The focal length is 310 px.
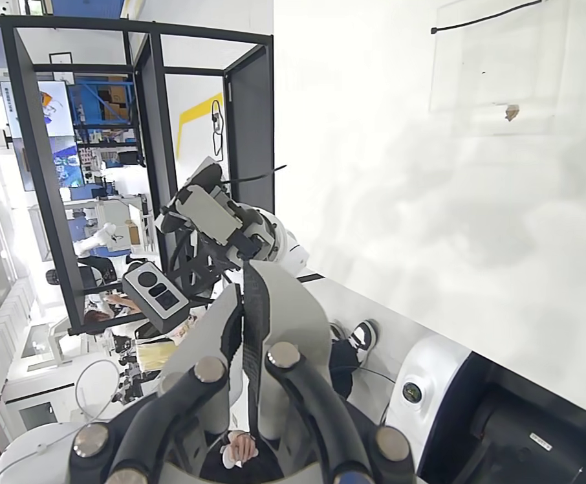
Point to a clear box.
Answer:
(494, 74)

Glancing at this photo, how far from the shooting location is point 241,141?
1.145 meters

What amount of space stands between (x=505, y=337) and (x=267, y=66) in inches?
36.39

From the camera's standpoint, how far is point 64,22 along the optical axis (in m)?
0.670

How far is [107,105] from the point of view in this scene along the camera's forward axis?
3.487 meters

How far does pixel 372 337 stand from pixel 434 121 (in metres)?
0.957

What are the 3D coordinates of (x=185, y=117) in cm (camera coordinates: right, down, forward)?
(-97.1, -110.9, 276.0)

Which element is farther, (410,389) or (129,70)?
(129,70)

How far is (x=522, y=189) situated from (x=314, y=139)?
1.026ft

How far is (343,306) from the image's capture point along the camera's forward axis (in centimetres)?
132.6

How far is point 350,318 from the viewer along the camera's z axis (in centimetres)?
130.0

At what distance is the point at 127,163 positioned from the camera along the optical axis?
3.728 meters

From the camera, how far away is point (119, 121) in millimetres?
3587

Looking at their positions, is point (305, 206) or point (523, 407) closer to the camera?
point (305, 206)

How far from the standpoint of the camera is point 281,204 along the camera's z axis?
25.32 inches

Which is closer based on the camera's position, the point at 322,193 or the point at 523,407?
the point at 322,193

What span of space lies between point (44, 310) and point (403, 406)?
557.5 cm

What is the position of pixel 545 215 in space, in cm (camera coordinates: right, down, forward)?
(22.4, -2.3, 29.6)
